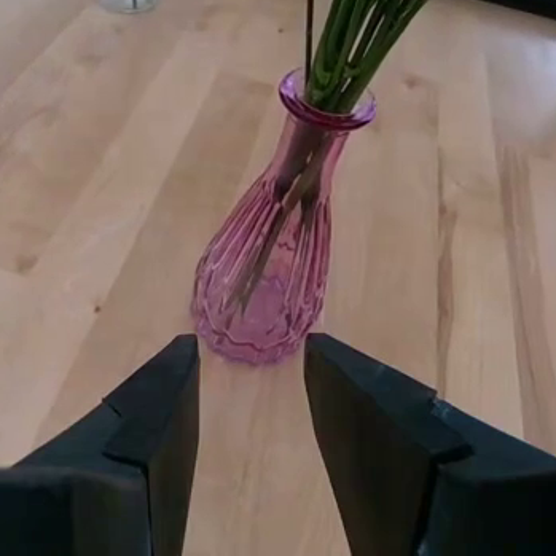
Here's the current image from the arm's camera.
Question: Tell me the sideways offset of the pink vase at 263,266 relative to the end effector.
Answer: Right: 1.7 cm.

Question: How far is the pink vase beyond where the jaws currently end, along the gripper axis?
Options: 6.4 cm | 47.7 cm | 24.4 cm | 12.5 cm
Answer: 12.5 cm

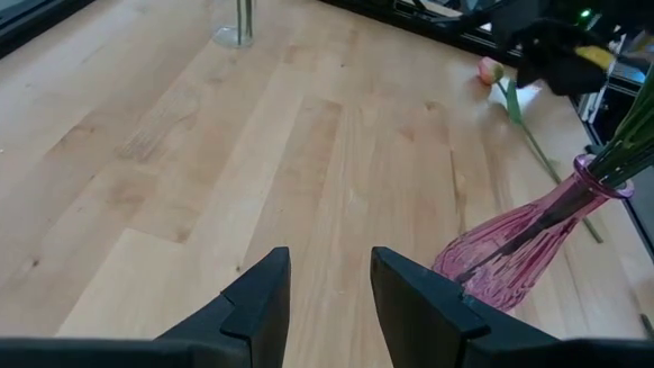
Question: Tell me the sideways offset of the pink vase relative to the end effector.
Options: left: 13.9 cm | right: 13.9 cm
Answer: right: 13.9 cm

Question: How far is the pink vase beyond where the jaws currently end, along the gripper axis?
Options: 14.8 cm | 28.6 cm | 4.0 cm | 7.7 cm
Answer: 14.8 cm

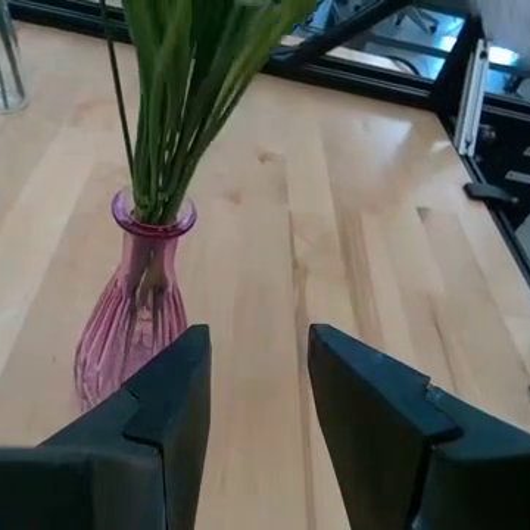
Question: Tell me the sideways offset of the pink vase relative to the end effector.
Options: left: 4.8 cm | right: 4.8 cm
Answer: left: 4.8 cm

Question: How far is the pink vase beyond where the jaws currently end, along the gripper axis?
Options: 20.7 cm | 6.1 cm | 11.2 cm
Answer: 11.2 cm

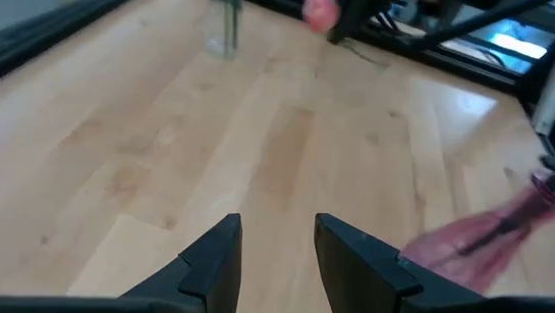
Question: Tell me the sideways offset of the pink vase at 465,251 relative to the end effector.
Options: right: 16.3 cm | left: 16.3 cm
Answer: right: 16.3 cm

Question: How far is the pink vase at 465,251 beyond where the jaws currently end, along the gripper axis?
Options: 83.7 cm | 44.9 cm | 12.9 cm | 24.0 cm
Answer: 12.9 cm

